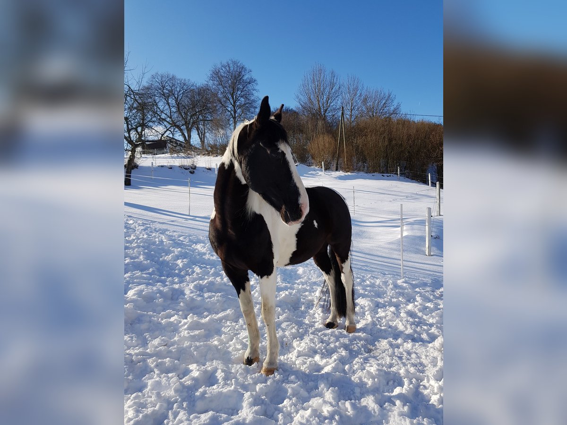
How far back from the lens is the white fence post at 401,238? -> 4.87 metres
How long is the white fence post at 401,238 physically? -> 1.07 metres
